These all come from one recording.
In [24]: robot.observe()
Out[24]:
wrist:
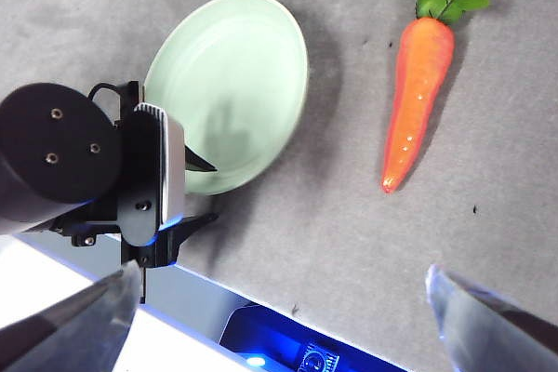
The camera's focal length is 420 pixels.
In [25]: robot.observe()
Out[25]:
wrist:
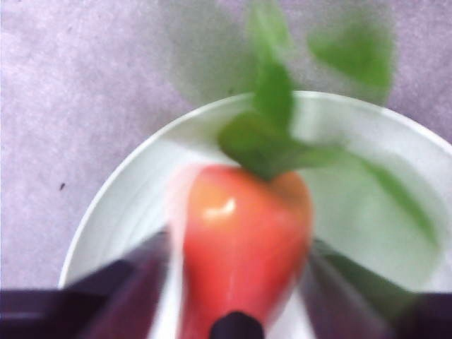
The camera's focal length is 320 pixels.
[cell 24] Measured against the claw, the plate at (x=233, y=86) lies left.
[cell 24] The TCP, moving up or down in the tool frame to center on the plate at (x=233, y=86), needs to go 2 cm up.
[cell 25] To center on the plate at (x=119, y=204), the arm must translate left.
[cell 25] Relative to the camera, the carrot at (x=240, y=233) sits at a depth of 10 cm.
